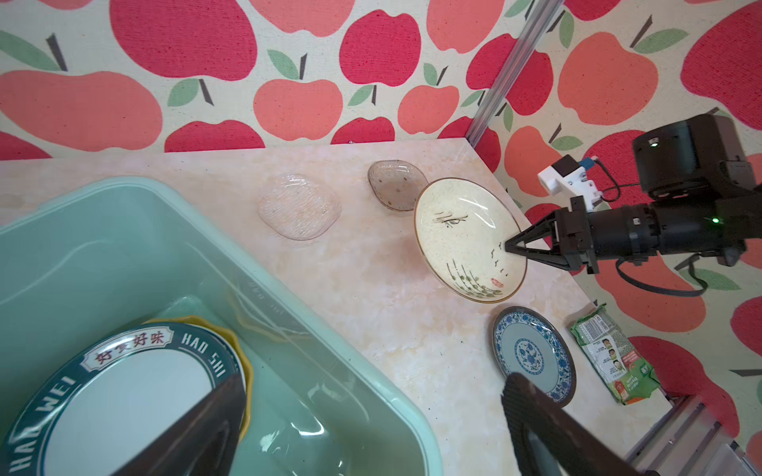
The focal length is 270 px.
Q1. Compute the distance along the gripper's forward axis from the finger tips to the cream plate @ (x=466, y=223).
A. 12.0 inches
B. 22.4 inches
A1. A.

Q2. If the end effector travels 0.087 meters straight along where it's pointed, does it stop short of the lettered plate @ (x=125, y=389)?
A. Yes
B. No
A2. A.

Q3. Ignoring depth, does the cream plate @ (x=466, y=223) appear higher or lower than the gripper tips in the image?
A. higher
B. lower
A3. A.

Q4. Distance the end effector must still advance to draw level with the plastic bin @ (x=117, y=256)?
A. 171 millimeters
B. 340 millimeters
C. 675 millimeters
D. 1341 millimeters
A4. A.

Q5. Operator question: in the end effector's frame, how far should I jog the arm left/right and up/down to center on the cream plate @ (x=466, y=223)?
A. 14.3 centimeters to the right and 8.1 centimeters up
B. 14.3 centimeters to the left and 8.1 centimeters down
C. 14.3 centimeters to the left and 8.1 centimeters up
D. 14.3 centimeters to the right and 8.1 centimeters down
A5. D.

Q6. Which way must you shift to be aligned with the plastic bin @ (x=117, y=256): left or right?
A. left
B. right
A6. A.

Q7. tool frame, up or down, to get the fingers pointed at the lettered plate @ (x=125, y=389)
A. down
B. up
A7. A.

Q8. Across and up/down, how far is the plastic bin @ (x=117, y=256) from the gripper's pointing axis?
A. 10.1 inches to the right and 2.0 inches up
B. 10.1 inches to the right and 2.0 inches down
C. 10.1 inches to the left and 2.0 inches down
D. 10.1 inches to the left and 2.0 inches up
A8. C.

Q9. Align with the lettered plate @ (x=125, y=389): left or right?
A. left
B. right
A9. A.

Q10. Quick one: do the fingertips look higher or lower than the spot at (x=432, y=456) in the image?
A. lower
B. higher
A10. B.

